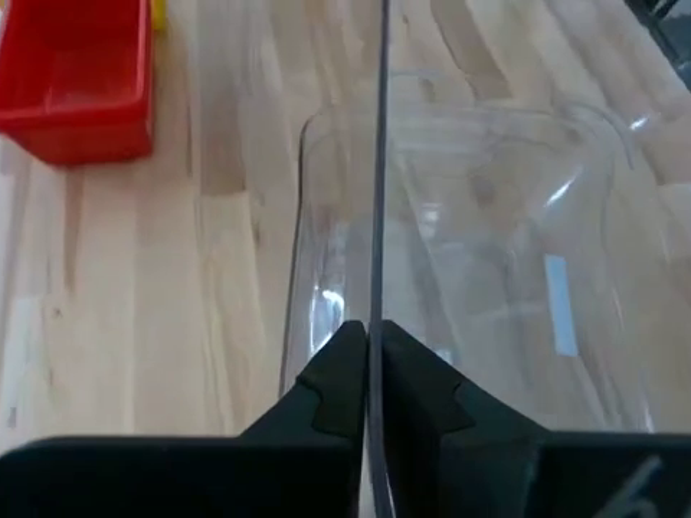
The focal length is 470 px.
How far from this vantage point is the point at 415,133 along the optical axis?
43.6cm

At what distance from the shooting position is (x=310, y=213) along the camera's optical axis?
38.6cm

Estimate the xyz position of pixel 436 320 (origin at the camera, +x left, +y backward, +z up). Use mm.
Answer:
(-67, -347, -45)

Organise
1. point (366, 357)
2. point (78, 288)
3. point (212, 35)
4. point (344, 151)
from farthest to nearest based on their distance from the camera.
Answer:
1. point (212, 35)
2. point (344, 151)
3. point (78, 288)
4. point (366, 357)

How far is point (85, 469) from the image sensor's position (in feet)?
0.107

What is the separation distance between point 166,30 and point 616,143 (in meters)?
0.467

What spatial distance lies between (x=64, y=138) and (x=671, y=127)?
0.544 m

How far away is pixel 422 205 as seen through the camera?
1.302ft

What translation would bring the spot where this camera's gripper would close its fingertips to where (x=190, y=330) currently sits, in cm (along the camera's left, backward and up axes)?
(11.8, -22.2, -3.1)

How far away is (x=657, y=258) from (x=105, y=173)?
465mm

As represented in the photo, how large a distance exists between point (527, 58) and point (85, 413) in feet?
1.701

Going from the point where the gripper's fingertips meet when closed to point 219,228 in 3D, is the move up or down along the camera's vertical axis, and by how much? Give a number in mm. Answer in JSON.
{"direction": "up", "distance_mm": 45}

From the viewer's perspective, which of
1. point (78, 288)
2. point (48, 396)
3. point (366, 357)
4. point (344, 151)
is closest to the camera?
point (366, 357)

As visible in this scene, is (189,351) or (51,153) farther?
(51,153)

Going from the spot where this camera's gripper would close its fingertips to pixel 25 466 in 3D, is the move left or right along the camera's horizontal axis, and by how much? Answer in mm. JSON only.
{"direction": "left", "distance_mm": 29}

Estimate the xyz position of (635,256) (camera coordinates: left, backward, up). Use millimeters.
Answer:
(-234, -383, 2)

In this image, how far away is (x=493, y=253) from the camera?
1.238 feet

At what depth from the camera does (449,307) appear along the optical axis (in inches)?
13.87

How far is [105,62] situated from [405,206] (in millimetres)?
323

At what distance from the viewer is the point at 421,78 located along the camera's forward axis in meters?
0.472

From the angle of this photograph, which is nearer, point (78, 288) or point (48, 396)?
point (48, 396)

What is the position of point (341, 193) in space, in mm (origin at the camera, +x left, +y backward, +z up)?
(4, -398, 56)

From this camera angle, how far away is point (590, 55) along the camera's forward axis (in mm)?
503

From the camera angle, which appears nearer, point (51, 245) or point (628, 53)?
point (51, 245)

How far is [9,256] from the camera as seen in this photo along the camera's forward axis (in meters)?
0.351

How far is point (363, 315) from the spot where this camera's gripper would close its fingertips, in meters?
0.236

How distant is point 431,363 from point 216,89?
1.427 feet
